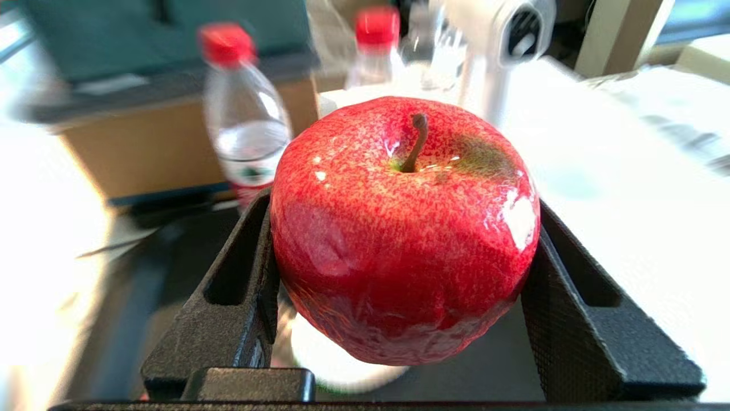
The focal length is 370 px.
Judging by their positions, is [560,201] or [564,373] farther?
[560,201]

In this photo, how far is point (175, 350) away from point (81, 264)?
1.445ft

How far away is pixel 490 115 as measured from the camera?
425 millimetres

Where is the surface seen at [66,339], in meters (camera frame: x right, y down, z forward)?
(-0.276, 0.126, 0.336)

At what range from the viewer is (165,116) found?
14.98 inches

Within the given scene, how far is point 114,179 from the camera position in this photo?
0.415 metres

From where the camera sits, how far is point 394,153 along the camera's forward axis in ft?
0.286

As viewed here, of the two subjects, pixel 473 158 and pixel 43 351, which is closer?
pixel 473 158

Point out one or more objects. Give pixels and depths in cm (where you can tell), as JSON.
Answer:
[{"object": "white table", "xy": [627, 172]}, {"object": "glossy red apple", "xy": [400, 240], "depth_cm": 6.9}]

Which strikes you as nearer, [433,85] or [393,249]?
[393,249]

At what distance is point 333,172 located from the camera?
78 mm

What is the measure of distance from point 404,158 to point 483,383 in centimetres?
25.4

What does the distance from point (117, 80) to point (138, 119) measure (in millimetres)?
40

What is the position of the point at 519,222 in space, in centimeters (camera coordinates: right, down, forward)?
(3.2, 0.4, 7.6)

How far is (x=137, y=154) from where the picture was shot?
0.401m

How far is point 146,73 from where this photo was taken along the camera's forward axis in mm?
370

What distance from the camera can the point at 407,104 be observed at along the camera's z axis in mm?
97
